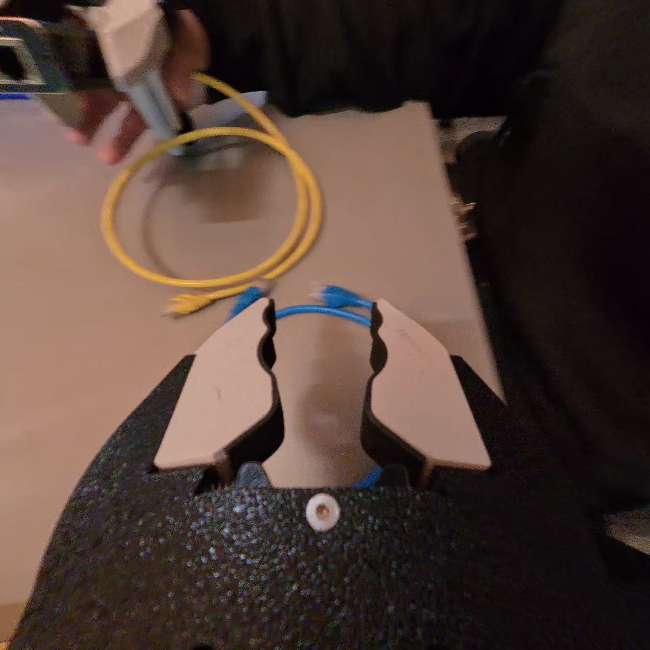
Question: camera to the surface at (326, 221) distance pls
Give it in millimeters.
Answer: Approximately 245 mm.

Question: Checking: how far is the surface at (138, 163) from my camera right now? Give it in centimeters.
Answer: 25 cm or so.

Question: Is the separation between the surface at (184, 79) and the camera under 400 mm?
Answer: yes

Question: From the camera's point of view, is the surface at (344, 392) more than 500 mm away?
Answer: no

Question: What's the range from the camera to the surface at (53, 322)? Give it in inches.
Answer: Estimated at 9 in.

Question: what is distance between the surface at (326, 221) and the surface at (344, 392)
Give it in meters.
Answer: That's roughly 0.15 m.

